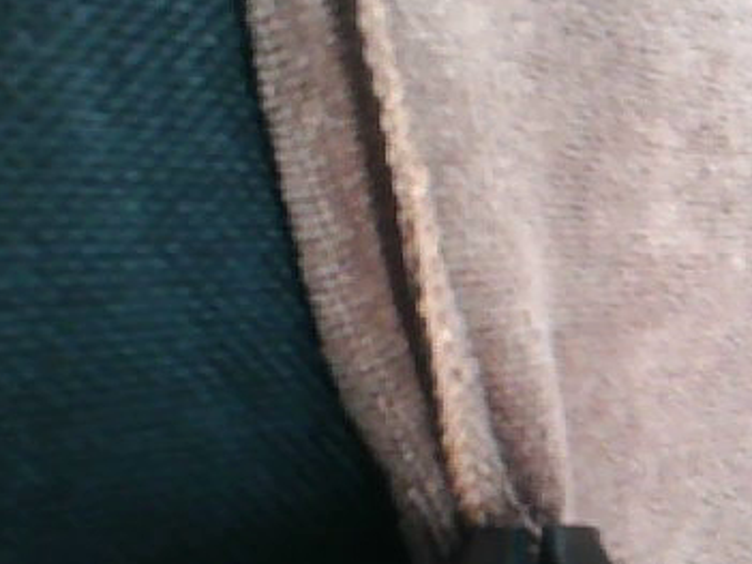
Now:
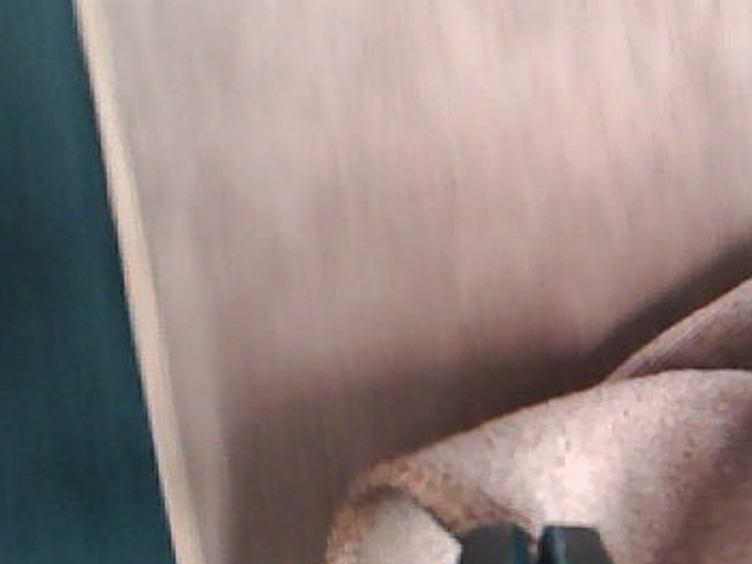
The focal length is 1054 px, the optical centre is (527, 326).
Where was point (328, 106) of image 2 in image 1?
out of view
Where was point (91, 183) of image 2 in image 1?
out of view
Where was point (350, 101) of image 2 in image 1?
out of view
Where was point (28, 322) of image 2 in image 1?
out of view
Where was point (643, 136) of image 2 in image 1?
out of view
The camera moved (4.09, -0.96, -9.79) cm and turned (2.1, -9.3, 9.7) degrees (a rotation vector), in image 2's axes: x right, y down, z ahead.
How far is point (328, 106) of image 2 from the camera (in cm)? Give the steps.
Same point in image 1: out of view, so can't triangulate
Estimated depth ≈ 21.9 cm
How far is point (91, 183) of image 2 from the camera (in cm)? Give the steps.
Same point in image 1: out of view, so can't triangulate
Estimated depth ≈ 19.1 cm
